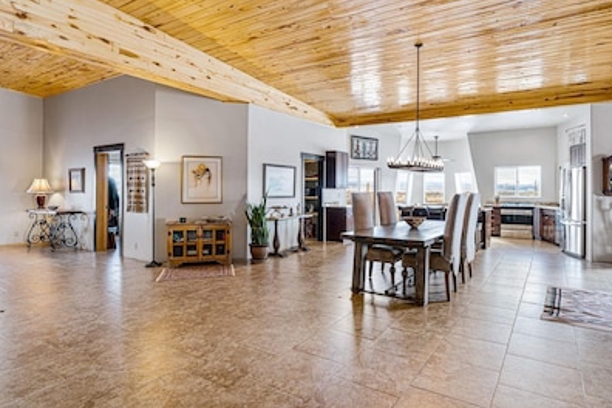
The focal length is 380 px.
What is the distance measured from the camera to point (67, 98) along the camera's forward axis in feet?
27.9

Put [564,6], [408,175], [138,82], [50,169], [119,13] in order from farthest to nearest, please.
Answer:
[408,175], [50,169], [138,82], [119,13], [564,6]

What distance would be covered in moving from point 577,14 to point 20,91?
10.2m

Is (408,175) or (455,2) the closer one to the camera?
(455,2)

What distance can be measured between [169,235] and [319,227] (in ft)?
10.9

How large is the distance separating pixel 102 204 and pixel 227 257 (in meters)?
3.28

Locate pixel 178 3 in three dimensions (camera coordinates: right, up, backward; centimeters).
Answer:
(-127, 205, -391)

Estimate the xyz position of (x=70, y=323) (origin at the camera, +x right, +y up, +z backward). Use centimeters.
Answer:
(-210, -107, -374)

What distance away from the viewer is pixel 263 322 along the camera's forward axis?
3.59 metres

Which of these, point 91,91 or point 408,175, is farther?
point 408,175

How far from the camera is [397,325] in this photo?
3.38 metres

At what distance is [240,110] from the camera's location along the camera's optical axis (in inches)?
256

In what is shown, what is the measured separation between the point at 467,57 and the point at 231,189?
13.9 ft

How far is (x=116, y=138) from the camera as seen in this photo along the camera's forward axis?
7.33 m

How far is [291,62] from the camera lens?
5297mm

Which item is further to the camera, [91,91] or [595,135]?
[91,91]

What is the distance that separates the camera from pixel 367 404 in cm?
219

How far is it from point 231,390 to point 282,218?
4705 millimetres

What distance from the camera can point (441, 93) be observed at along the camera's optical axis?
602 centimetres

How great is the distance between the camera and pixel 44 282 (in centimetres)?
541

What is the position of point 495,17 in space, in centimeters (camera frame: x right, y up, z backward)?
(195, 191, -357)

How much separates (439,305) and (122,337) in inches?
117

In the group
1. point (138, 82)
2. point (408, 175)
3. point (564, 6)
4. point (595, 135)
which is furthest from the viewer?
point (408, 175)
